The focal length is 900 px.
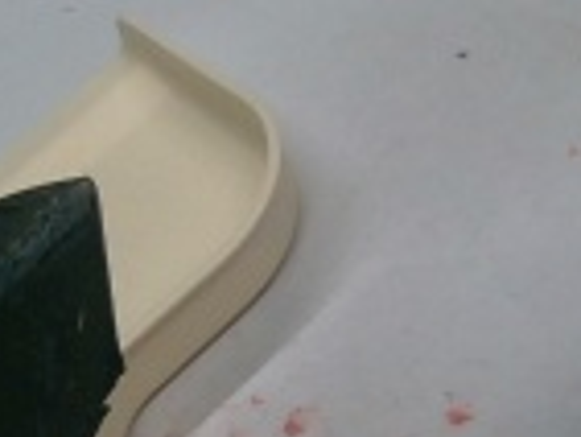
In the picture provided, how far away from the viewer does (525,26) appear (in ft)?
0.714

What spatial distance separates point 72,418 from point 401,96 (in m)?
0.139

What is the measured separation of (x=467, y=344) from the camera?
0.554 ft

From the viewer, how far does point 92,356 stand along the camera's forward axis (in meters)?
0.106

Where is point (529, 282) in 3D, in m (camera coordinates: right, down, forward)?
(0.047, 0.013, 0.172)

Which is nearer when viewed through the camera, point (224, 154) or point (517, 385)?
point (517, 385)

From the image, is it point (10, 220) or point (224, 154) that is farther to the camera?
point (224, 154)

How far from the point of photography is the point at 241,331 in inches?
7.50

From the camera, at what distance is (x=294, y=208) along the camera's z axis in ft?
0.651

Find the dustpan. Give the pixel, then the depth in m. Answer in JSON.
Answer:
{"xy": [191, 187], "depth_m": 0.221}

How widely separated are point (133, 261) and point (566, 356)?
0.337 ft

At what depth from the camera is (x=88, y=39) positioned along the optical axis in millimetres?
282

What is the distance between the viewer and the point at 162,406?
186mm

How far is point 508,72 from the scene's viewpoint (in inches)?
8.27

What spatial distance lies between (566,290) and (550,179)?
29 mm

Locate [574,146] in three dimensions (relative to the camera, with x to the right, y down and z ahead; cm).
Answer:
(6.2, -1.6, 19.0)
